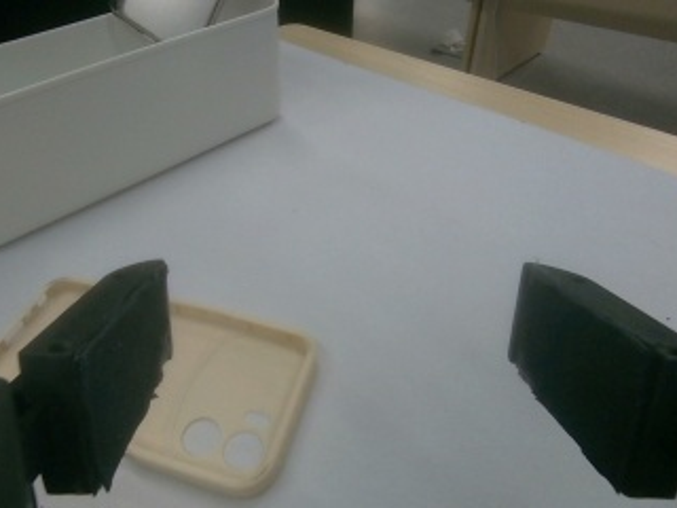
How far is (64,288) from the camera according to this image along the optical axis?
0.832 ft

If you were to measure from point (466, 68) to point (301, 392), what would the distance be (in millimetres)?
1867

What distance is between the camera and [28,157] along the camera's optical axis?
0.264 meters

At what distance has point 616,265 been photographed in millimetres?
262

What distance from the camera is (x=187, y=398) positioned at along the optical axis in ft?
0.683

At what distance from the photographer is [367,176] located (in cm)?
33.2

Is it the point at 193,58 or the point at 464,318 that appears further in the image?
the point at 193,58

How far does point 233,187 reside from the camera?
0.326 metres

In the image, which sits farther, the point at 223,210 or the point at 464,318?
the point at 223,210

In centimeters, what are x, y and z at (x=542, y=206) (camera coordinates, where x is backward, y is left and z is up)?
(-30.0, -12.7, 3.0)

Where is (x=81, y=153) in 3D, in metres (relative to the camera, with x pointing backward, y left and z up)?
(-0.285, 0.168, 0.066)

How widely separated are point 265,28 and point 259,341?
0.776ft

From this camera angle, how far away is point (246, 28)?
326mm

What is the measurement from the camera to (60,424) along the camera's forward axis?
0.197 ft

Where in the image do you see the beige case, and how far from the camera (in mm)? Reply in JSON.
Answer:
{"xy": [193, 390], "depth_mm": 211}

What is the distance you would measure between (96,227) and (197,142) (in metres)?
0.099

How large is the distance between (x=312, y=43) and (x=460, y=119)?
0.293 metres

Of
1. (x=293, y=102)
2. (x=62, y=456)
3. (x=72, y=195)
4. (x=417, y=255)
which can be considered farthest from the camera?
(x=293, y=102)
